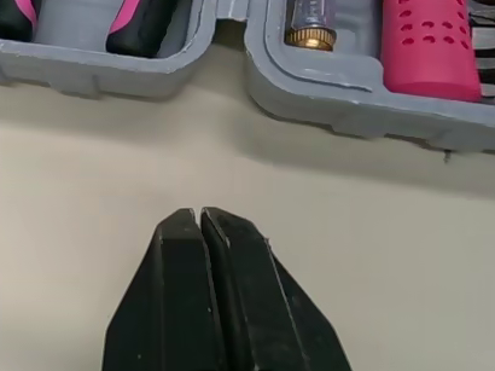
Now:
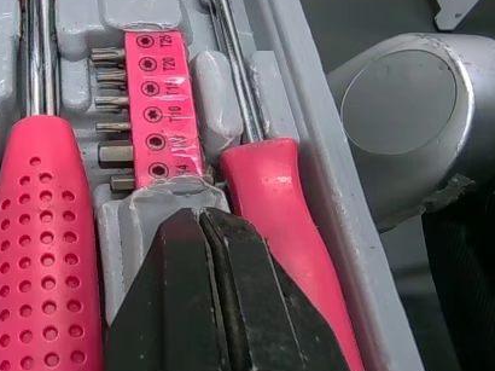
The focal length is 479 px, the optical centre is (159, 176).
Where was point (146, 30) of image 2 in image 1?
out of view
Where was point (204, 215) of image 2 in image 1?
on the gripper
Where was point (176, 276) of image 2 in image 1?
on the gripper
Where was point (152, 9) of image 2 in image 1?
out of view
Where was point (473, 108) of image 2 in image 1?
out of view
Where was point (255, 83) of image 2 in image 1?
out of view
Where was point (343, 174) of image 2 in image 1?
out of view
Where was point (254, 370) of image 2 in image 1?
on the gripper
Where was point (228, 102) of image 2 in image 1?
out of view
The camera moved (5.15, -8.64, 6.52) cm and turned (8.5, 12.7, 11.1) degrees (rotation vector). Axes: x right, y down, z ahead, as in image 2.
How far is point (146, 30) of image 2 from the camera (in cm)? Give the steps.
In image 1: out of view, so can't triangulate
Depth by eye ≈ 12.1 cm
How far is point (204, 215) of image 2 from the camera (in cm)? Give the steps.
In image 1: it moves with the camera, so can't triangulate
Depth by eye ≈ 9.4 cm
